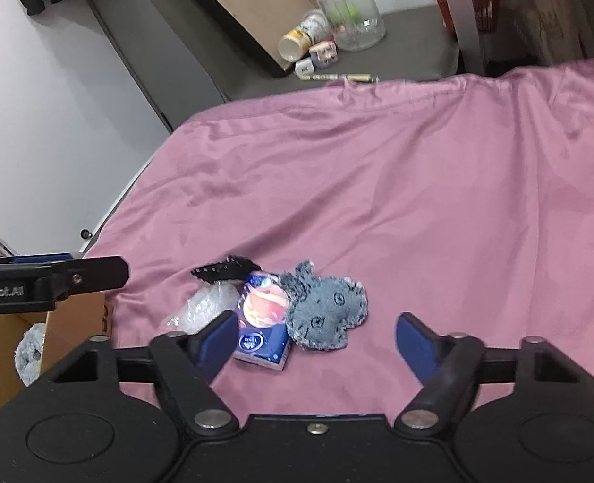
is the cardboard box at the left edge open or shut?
open

does the camera sit more than 50 cm from the point at [131, 340]
Write 1 for yes and 0 for no.
0

is the point at [546, 30] nearer to camera compared to the blue tissue pack at [262, 323]
Write 1 for yes and 0 for no.
0

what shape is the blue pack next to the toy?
It's a rectangular block.

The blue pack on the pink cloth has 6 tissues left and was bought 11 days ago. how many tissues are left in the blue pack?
6 tissues

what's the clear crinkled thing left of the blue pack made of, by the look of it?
thin clear plastic

Identify whichever of the point at [30, 203] and the grey plush toy at [324, 310] lies farther from the camera.
point at [30, 203]

